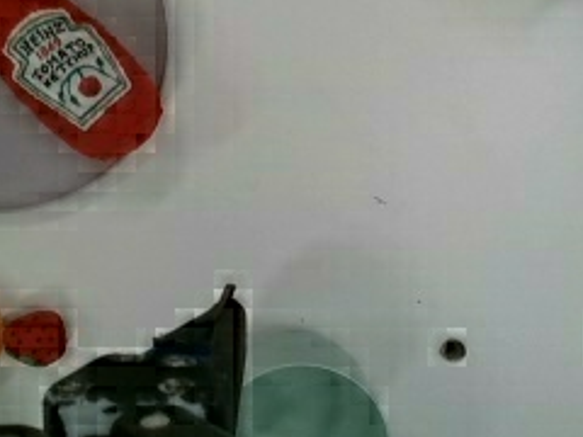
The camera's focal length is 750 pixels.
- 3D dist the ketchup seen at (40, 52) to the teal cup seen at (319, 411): 29.7 centimetres.
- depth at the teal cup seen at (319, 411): 51.9 centimetres.
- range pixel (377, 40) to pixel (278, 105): 8.2 centimetres.
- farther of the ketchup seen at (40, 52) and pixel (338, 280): Pixel (338, 280).
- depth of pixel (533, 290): 53.0 centimetres.
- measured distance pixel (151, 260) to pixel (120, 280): 2.6 centimetres.
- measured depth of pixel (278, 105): 52.2 centimetres.
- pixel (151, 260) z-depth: 52.0 centimetres.
